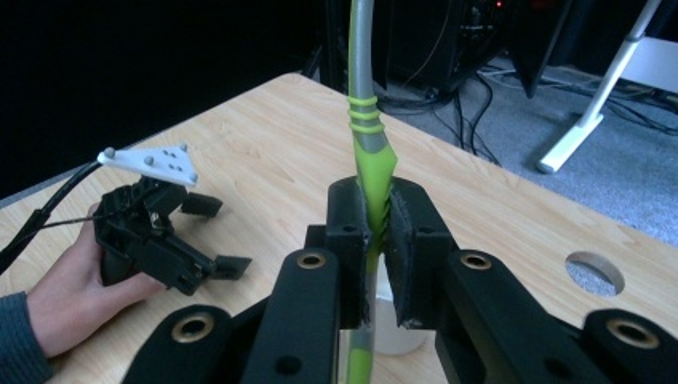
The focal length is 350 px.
Estimate the depth separation of the green toothbrush at 368,151 relative to the surface at 506,290. Measure in centimeters. -> 3.2 cm
What's the camera's distance to the surface at 71,229, in centimeters? -> 40.1 cm
Quick one: the surface at 96,64 or the surface at 662,125, which is farther out from the camera? -> the surface at 662,125
